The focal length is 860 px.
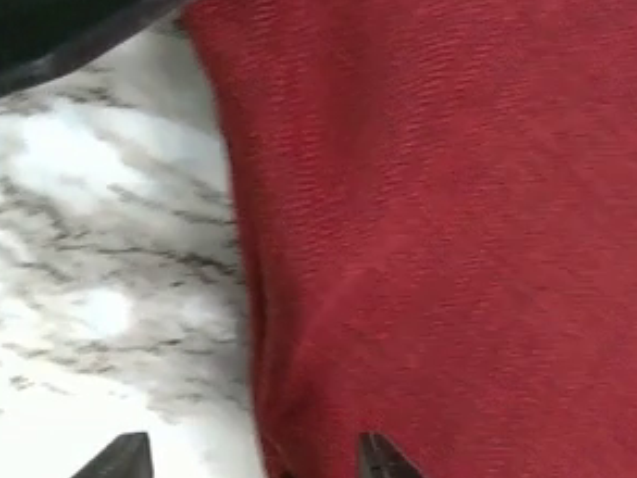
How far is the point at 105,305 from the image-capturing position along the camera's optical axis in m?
0.17

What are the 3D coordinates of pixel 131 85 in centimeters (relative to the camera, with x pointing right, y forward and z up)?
(-3.4, 15.7, 2.7)

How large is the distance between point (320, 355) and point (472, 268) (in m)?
0.04

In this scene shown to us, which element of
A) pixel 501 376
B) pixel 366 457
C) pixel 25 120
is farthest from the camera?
pixel 501 376

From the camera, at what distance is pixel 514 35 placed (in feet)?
0.55

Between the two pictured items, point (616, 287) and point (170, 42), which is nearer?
point (170, 42)

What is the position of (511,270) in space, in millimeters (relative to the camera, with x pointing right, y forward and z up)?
(41, 183, -7)

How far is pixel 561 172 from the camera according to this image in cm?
18.0

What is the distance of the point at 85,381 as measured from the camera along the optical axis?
176mm

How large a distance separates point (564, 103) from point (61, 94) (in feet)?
0.32

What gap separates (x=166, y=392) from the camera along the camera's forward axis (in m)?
0.18

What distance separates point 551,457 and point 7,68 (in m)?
0.15

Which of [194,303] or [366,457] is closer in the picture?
[366,457]

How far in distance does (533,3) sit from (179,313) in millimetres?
91

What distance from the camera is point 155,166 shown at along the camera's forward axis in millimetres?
163

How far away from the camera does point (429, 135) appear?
166 millimetres

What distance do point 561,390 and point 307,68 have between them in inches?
3.75

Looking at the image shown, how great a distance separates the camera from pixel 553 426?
0.19 m

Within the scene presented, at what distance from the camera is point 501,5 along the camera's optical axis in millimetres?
165

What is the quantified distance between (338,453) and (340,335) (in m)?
0.03

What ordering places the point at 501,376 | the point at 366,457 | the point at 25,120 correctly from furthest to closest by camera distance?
the point at 501,376, the point at 25,120, the point at 366,457

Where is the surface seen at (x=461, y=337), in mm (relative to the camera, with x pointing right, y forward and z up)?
(30, 181, -21)

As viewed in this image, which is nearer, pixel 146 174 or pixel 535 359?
pixel 146 174
